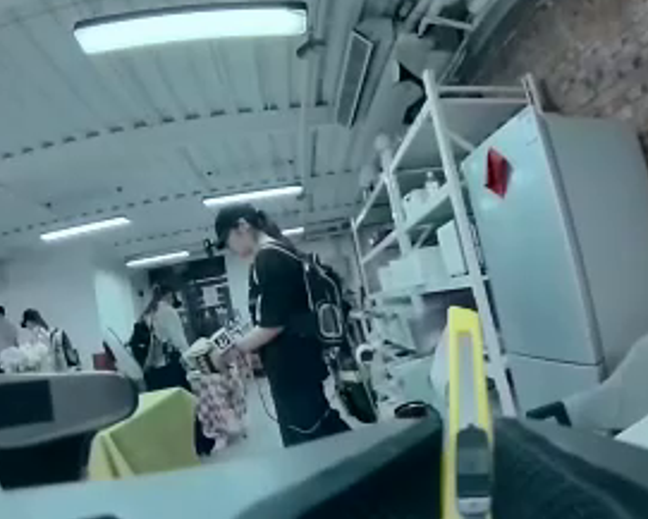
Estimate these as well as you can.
Which one's nearer, the point at 187,147 or the point at 142,99?
point at 142,99
From where this photo was taken, how far away is the point at 400,388? (in cm)
256
Tell me the distance between the point at 247,422 and the point at 187,147. (in cm)
299
If I'm looking through this camera, how far away is the point at 560,197? (in cm)
90
Could you estimate how far the point at 257,276 is from the camera? (in cm)
156
hey which is further back, the point at 460,190 or the point at 247,422
point at 247,422
Say how far the point at 460,190 is from the point at 400,388. (in cm)
167
